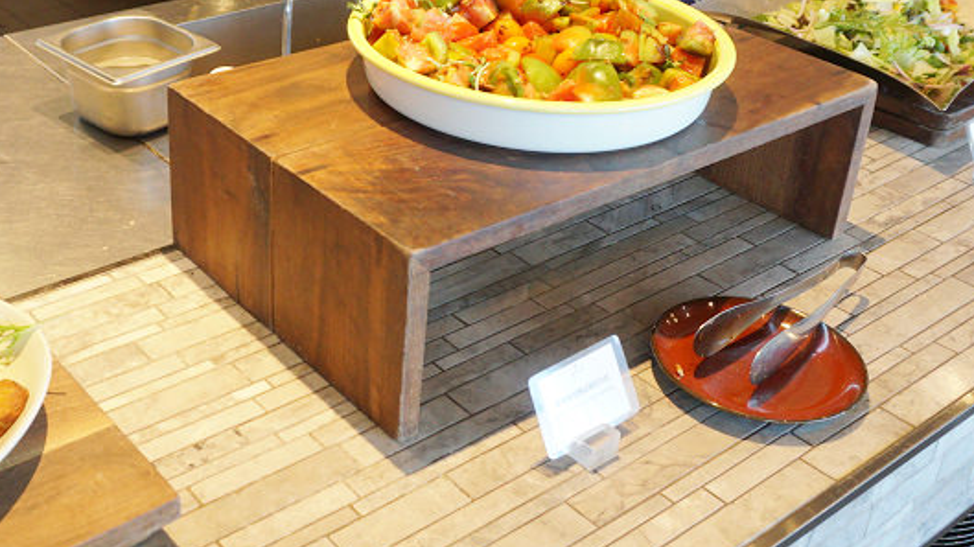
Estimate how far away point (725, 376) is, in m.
1.139
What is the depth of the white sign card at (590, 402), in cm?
106.7
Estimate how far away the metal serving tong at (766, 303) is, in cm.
117.4
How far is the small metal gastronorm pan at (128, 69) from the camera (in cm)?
161.8
